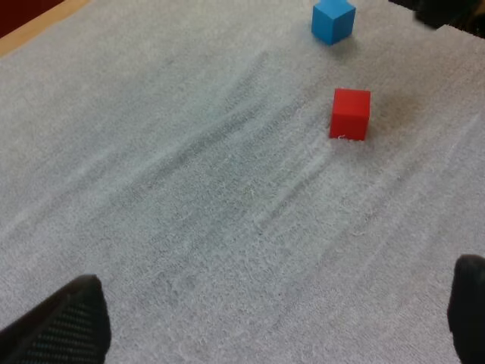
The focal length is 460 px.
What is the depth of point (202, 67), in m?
0.601
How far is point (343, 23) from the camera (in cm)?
60.5
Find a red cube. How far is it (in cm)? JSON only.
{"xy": [350, 113], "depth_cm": 49.3}
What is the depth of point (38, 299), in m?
0.419
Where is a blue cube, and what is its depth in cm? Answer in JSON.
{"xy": [333, 20], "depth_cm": 58.9}
